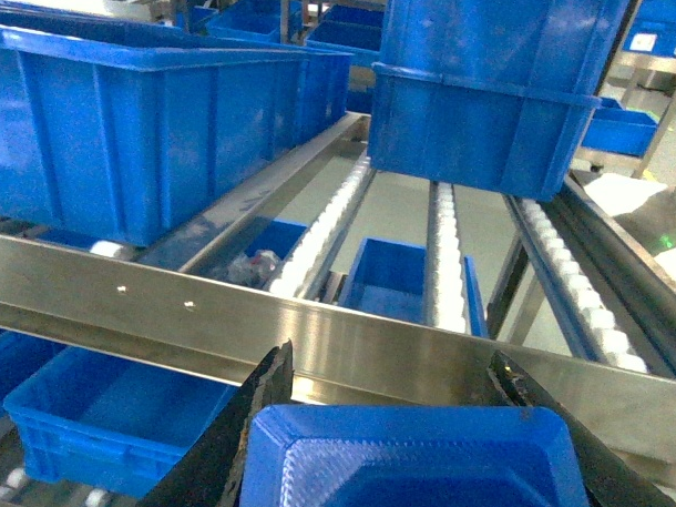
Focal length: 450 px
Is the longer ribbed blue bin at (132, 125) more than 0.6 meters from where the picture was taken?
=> No
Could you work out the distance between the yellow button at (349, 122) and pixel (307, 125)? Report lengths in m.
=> No yellow button in view, so I can't say.
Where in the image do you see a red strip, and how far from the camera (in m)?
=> There isn't a red strip in this view.
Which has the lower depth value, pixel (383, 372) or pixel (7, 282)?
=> Pixel (383, 372)
